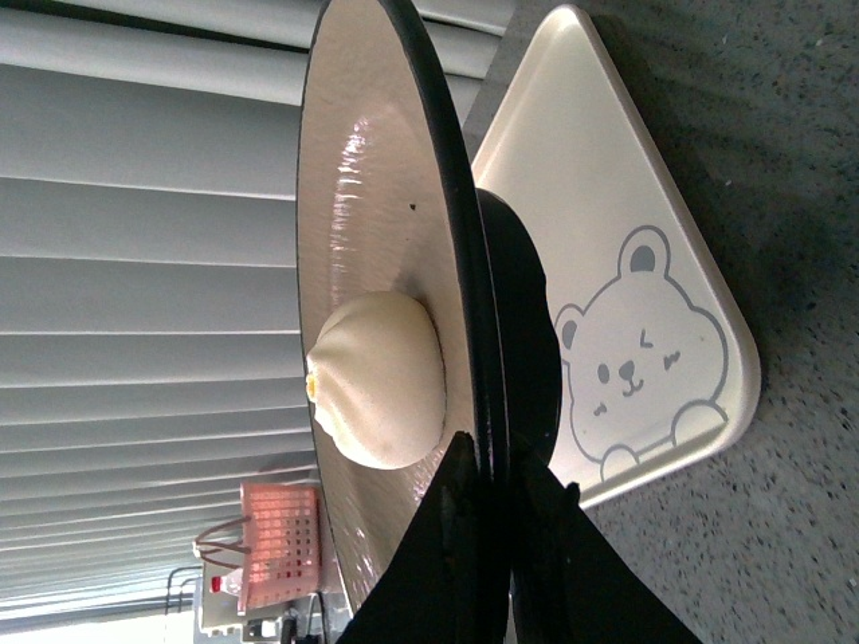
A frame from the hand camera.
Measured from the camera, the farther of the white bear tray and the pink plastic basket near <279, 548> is the pink plastic basket.
